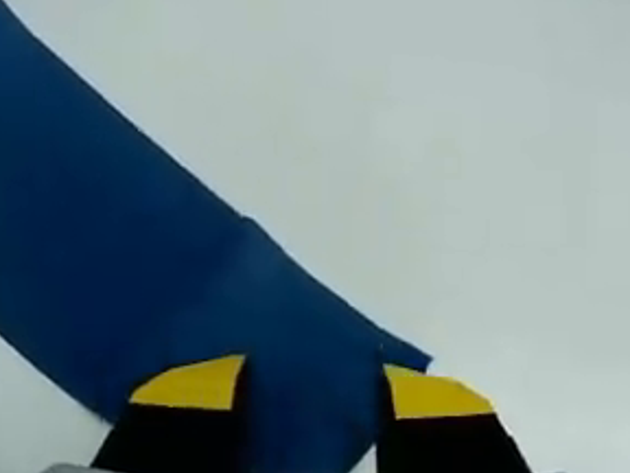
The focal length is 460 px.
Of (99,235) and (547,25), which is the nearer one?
(99,235)

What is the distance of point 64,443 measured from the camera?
0.443 feet

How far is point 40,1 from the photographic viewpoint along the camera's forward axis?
24.8 cm

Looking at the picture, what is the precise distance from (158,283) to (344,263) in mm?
75

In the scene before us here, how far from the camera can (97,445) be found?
0.138m

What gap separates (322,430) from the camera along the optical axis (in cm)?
14.9

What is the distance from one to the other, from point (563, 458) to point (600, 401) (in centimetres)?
3.4

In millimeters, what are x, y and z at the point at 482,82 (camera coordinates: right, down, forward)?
(108, -95, 270)

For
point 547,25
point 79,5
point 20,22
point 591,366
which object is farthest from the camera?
point 547,25

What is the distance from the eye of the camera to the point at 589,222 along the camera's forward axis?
0.224 meters

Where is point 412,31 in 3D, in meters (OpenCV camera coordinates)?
(0.067, -0.136, 0.285)

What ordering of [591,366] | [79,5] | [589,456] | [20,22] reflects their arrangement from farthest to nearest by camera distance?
[79,5] → [20,22] → [591,366] → [589,456]

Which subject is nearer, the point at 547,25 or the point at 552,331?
the point at 552,331

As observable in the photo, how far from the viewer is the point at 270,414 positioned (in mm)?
149

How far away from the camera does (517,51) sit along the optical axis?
297 millimetres

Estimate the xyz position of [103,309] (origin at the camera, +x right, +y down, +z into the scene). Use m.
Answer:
(-0.079, 0.030, 0.161)

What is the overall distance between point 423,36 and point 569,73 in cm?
12.3

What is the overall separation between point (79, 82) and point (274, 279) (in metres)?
0.150

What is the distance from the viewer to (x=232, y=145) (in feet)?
0.696

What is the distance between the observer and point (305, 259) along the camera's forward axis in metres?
0.189

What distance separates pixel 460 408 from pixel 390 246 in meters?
0.112

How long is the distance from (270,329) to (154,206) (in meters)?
0.072
